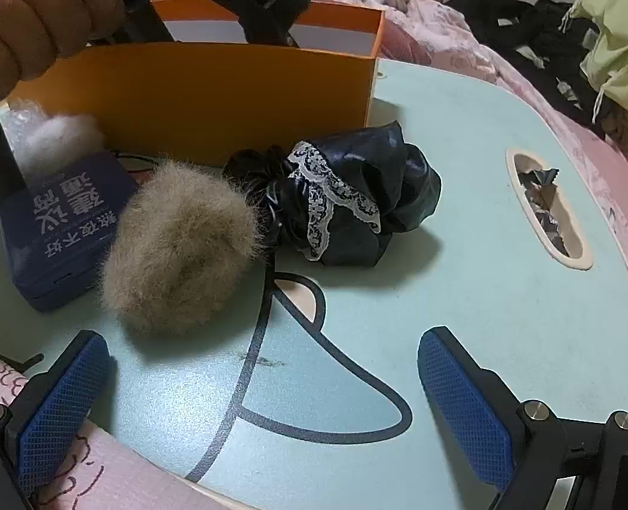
**How far does the camera sit from point (402, 401)?**
0.111 m.

**How far away does point (357, 389) sit from the point where this was shot?**
0.113 m.

**I'm wondering how far point (242, 64) is from point (282, 104).**
0.024 m.

**From the camera, how far is point (282, 104)?**
0.143 m.

**Point (58, 316) — depth?**
0.115 m.

